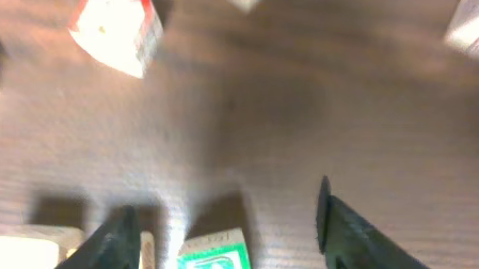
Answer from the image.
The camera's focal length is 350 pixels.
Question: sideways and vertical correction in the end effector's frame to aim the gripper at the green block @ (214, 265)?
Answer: Move the gripper 3 mm to the left and 46 mm down.

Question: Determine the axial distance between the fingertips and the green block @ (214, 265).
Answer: The green block @ (214, 265) is 30 mm ahead.

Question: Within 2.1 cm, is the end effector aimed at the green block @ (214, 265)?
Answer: nope

